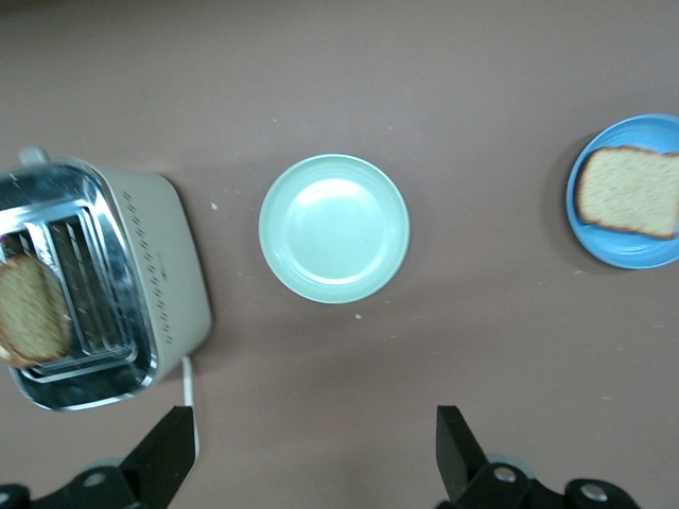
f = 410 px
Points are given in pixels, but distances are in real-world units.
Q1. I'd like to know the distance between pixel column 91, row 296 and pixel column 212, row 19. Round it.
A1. approx. 15 inches

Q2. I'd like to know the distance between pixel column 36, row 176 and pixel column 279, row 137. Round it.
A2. approx. 11 inches

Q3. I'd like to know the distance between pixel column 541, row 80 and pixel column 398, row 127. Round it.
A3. approx. 8 inches

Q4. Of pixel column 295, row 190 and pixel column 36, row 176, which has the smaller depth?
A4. pixel column 36, row 176

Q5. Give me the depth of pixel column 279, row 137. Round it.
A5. approx. 22 inches

